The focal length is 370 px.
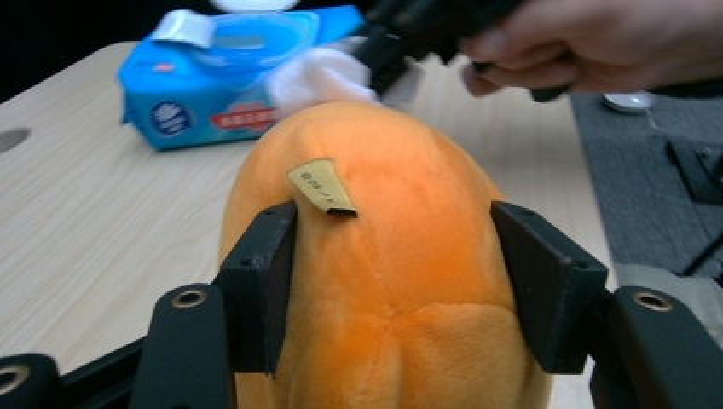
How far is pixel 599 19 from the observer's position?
0.526 feet

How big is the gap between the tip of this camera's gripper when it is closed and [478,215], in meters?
0.03

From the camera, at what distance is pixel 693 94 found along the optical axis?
212mm

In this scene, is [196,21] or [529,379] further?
[196,21]

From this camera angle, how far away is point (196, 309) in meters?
0.06

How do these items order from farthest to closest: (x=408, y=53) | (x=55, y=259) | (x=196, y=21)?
(x=196, y=21) → (x=55, y=259) → (x=408, y=53)

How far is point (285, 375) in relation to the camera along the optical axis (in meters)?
0.08

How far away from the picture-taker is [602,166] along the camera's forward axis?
1.17m

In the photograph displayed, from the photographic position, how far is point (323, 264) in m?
0.08

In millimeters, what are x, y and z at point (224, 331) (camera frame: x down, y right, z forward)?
(20, -21, 57)

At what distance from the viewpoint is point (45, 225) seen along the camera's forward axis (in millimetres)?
259

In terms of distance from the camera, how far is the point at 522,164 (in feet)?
0.84

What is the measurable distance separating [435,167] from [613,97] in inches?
63.50

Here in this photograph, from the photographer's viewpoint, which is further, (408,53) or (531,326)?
(408,53)

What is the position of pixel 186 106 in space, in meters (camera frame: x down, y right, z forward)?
(-0.074, -0.132, 0.280)

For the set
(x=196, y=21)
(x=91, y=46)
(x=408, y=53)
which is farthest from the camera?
(x=91, y=46)

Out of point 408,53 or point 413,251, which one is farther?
point 408,53

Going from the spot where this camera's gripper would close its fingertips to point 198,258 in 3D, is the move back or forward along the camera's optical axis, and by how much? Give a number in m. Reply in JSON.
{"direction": "forward", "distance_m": 0.110}

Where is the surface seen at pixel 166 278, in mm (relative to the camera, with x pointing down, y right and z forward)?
(44, -113, 214)

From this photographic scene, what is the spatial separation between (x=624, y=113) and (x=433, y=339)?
1.65 m

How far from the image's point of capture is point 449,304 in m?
0.08

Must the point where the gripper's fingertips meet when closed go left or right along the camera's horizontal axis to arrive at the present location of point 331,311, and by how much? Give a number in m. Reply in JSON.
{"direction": "left", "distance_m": 0.017}

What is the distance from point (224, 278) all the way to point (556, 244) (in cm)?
6.5

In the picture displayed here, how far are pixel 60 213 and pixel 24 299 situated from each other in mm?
75

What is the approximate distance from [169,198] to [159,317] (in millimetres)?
234

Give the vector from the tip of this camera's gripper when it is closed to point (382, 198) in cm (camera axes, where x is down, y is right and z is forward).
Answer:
(-0.8, -0.5, -2.6)
